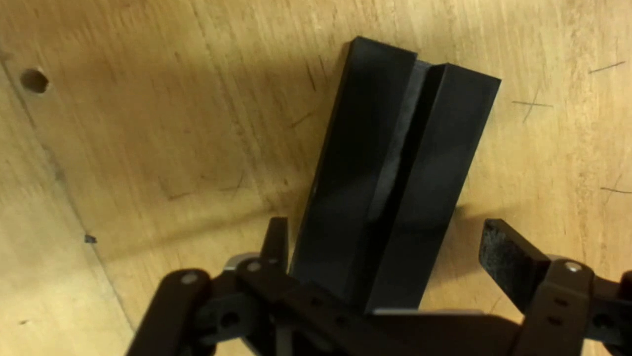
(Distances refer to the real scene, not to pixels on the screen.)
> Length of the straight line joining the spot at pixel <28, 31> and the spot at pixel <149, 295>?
4.8 inches
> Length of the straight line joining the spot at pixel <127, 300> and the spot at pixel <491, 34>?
8.1 inches
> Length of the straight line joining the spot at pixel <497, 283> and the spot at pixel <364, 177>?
2.7 inches
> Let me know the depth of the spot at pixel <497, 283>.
5.7 inches
